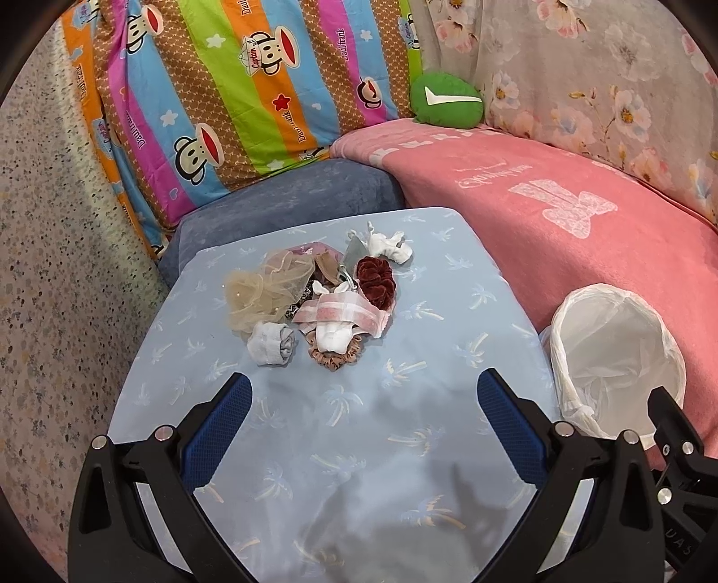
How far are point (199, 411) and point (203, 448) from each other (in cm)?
1.5

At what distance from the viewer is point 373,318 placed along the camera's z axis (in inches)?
13.07

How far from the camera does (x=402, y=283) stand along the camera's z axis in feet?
1.381

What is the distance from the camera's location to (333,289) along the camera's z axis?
36.8cm

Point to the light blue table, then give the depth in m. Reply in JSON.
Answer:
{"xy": [404, 431], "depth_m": 0.257}

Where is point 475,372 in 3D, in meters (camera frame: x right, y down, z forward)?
(0.127, 0.092, 0.292)

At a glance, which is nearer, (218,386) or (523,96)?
(218,386)

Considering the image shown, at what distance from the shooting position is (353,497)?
212 mm

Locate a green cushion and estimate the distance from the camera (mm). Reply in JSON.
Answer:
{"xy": [447, 101], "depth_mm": 994}

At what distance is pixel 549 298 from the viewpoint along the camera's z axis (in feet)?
1.438

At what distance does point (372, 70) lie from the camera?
2.910 feet

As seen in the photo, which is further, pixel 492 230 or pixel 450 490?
pixel 492 230

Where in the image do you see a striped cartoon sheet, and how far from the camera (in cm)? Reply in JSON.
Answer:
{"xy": [234, 90], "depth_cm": 67.3}

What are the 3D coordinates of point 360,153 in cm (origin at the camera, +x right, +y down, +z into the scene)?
(-1.7, -51.2, 91.8)

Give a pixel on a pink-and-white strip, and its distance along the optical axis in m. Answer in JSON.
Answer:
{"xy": [341, 314], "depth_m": 0.321}

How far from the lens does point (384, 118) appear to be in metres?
1.072

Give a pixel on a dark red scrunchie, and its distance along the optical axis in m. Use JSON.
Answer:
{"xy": [376, 280], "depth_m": 0.360}

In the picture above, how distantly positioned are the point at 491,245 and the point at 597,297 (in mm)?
267

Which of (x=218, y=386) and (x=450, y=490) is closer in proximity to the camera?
(x=450, y=490)

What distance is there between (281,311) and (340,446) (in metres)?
0.196

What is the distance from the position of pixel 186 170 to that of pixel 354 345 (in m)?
0.905

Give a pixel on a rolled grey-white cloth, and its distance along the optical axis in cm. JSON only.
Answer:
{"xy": [272, 343], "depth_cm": 32.4}

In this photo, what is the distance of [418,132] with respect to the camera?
0.964m
